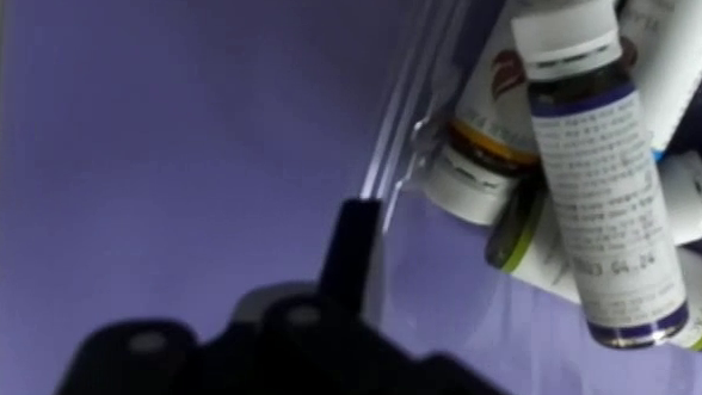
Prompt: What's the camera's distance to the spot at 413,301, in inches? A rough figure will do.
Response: approximately 10 inches

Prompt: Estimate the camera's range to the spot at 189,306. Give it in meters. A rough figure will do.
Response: approximately 0.26 meters

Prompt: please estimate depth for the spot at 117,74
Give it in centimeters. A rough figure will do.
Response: approximately 24 centimeters

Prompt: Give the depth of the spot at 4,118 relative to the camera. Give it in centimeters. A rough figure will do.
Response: approximately 25 centimeters

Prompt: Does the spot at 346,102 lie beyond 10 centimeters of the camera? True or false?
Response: true

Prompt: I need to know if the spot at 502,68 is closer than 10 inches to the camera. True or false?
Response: true

